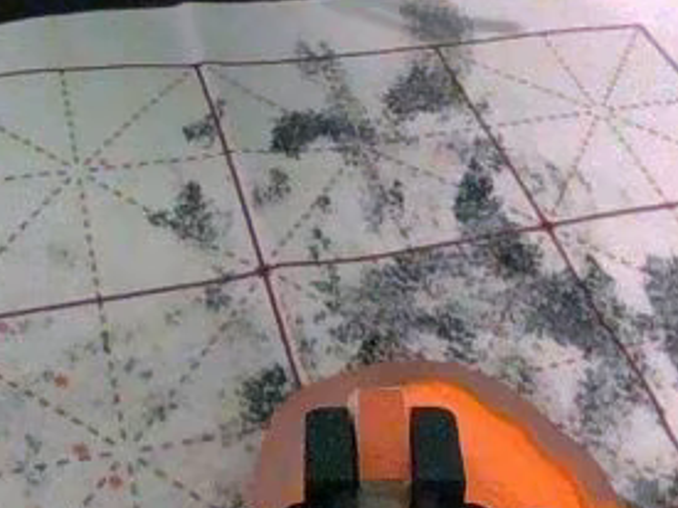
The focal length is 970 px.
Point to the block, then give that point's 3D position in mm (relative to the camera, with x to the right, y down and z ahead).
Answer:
(383,437), at (7, 28, 156)

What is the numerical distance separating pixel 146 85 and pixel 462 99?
11.9 centimetres

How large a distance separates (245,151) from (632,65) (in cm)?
17.1

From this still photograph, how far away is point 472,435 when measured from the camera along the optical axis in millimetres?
255

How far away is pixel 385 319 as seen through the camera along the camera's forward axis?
0.295 m

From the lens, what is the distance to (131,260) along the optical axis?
0.298 metres

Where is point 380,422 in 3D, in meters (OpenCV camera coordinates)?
(0.007, 0.026, 0.158)

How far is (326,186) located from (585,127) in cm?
10.7

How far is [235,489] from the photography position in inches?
10.05

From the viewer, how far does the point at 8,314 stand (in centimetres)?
27.9

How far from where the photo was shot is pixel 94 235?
301 mm

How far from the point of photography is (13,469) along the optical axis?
0.250 metres

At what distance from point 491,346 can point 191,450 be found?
93 mm

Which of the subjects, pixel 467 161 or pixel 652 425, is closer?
pixel 652 425

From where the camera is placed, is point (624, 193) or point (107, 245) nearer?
point (107, 245)

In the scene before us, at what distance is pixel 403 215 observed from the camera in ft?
1.061

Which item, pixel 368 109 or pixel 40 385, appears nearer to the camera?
pixel 40 385

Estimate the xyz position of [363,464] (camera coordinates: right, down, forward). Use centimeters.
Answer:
(0.4, 3.2, 15.3)
